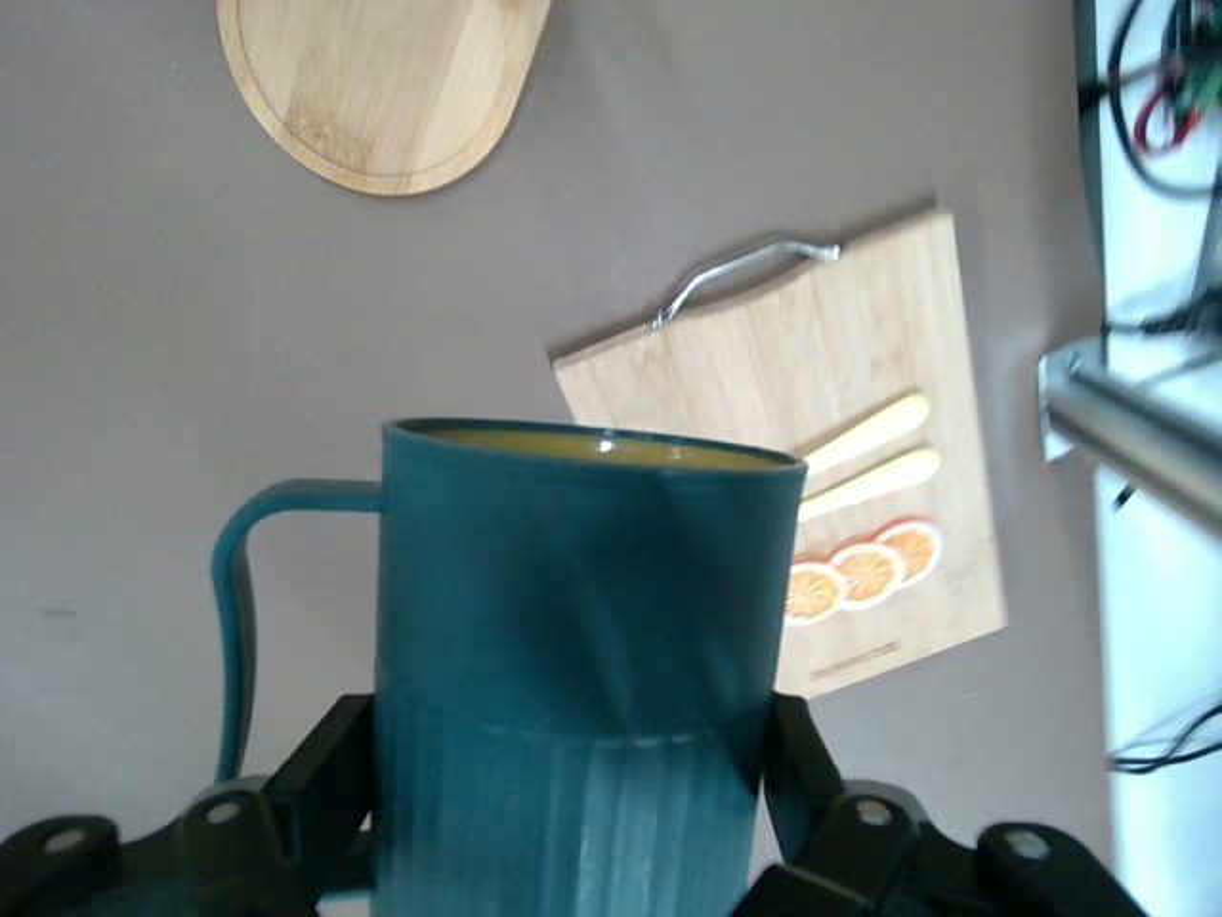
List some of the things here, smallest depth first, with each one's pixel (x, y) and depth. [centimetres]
1. round wooden board: [369, 96]; 35.3 cm
2. rectangular wooden cutting board: [787, 363]; 43.8 cm
3. orange slice: [919, 541]; 50.9 cm
4. orange slice: [873, 572]; 51.2 cm
5. orange slice: [816, 589]; 51.3 cm

